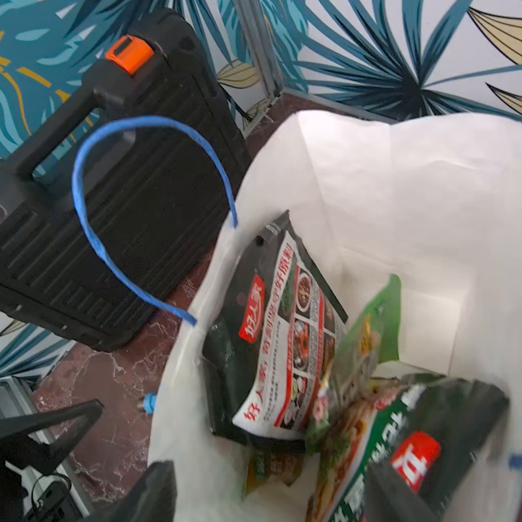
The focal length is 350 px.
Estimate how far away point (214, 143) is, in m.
0.483
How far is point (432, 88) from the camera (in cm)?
52.5
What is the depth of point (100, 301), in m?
0.477
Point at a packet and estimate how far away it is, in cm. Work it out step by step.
Position in the image: (277, 329)
Edge pixels: (237, 441), (305, 248)
Span in the image = √((305 - 237)² + (441 - 248)²) = 205 px
Actual span ≈ 18.2 cm
Depth = focal length × actual span / span in the image = 350 × 18.2 / 205 = 31.1 cm
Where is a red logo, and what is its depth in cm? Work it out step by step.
Position in the image: (256, 297)
Edge pixels: (247, 341), (262, 280)
Span in the image = √((262 - 247)² + (341 - 280)²) = 63 px
Actual span ≈ 4.7 cm
Depth = focal length × actual span / span in the image = 350 × 4.7 / 63 = 26.1 cm
